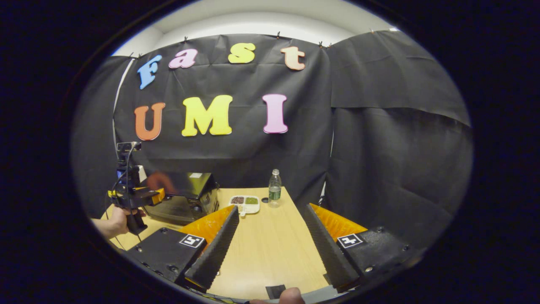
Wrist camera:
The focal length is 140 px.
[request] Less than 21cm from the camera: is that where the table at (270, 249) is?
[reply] No.
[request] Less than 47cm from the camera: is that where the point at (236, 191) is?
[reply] No.
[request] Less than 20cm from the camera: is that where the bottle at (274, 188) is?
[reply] No.
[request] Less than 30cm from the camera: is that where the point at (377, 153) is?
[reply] No.
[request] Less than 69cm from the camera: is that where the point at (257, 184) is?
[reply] No.
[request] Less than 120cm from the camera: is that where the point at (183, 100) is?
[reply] Yes.
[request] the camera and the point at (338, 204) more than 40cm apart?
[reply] Yes.
